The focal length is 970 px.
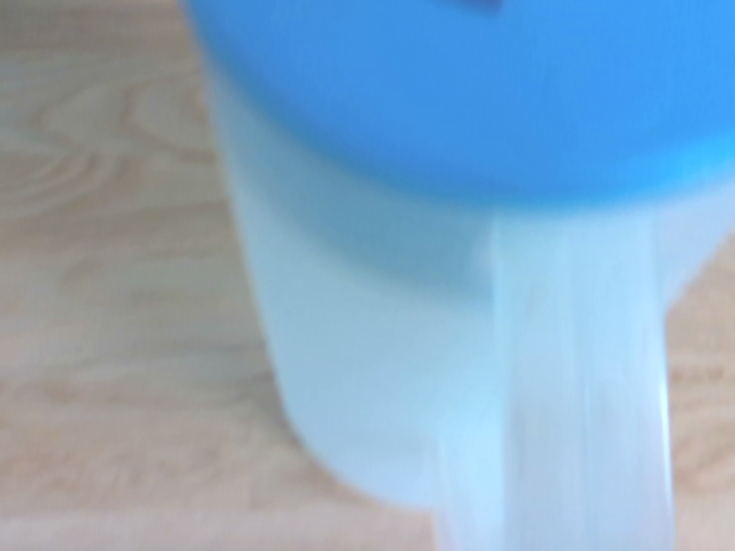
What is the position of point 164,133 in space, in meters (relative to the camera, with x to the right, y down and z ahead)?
(-0.089, -0.062, 0.423)

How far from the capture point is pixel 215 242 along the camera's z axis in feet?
1.321

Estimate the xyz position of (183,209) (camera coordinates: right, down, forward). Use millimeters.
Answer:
(-78, -28, 409)

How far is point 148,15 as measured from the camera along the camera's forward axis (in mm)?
448

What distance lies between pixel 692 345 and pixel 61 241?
10.21 inches

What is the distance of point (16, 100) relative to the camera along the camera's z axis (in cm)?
42.9

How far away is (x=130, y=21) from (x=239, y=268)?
5.42 inches

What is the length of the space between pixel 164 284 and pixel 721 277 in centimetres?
22.7

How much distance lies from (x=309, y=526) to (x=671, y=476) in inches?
5.36

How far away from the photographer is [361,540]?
357mm

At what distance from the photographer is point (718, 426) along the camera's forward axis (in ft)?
1.244

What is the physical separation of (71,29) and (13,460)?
200mm

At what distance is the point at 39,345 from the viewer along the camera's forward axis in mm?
383

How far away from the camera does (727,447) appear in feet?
1.234

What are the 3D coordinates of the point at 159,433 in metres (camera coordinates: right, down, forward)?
(-0.080, 0.060, 0.371)

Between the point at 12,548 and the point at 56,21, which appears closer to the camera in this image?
the point at 12,548

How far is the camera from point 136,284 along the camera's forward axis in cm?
39.5

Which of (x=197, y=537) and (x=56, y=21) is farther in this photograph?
(x=56, y=21)

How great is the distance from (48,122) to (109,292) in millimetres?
88

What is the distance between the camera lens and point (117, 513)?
358mm
